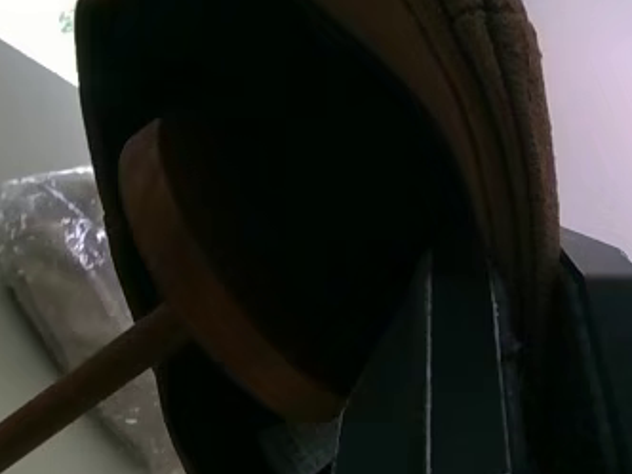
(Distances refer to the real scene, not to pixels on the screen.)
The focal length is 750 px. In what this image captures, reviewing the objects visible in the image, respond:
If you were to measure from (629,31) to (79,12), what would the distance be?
2.291 feet

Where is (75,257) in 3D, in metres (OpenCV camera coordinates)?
(-0.151, 0.013, 0.498)

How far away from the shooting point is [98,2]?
0.158 metres

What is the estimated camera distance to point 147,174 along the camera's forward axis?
14.5 cm

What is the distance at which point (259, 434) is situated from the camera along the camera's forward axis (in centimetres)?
15.7

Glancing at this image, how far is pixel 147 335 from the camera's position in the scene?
0.153 metres

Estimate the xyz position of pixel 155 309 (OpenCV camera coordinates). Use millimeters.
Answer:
(-32, 14, 157)

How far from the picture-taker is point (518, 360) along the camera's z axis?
0.073 meters

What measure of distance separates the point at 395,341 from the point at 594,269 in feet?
0.073

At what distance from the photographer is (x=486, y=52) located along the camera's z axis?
7.0 cm

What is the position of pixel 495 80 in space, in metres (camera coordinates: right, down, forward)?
(0.017, -0.015, 0.070)

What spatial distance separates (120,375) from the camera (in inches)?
6.28

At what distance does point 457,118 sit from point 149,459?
1.438ft

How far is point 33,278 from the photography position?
0.454 metres

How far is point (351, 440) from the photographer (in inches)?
2.51
